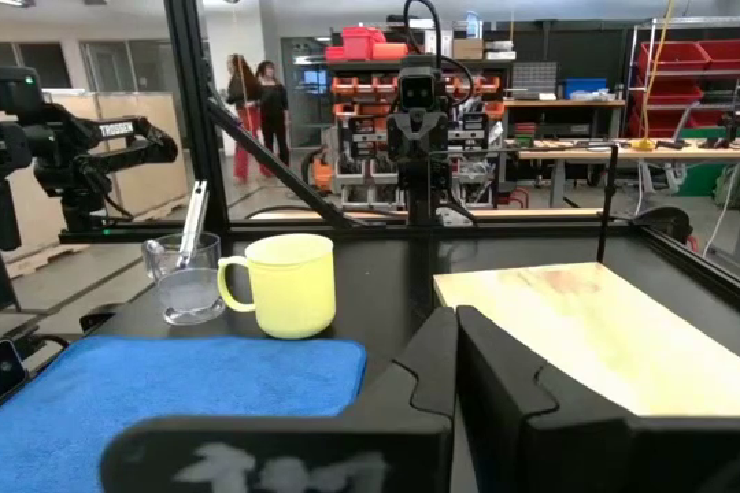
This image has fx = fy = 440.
Is the yellow mug at [288, 282] located on the left relative to the gripper in this image?
yes
find the forward offset of the yellow mug at [288, 282] from the fingertips along the gripper's axis
28 cm from the fingertips.
